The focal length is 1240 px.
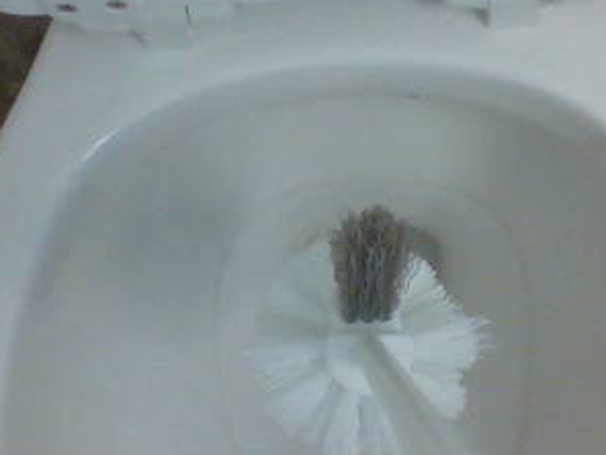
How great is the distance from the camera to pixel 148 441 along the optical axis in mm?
603

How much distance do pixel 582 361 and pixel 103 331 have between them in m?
0.225

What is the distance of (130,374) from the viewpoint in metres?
0.600

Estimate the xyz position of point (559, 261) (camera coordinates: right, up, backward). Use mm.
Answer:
(124, -16, -607)

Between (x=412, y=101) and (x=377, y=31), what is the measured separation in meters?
0.066

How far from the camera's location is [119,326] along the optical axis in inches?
23.32

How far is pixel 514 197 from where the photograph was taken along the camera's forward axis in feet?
2.051

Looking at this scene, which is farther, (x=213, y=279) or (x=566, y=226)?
(x=213, y=279)

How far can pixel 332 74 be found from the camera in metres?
0.523

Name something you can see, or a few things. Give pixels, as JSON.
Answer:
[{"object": "brush", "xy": [367, 341]}]

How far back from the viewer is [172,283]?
0.626 m

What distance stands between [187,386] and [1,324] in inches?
6.10

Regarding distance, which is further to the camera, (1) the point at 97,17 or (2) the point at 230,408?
(2) the point at 230,408

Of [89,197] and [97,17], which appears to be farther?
[89,197]

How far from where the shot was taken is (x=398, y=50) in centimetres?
51.2

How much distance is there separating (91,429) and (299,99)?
178 millimetres

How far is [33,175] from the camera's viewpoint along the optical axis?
51.0cm

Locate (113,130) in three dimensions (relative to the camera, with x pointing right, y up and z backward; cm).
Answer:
(-7.9, 4.1, -51.5)
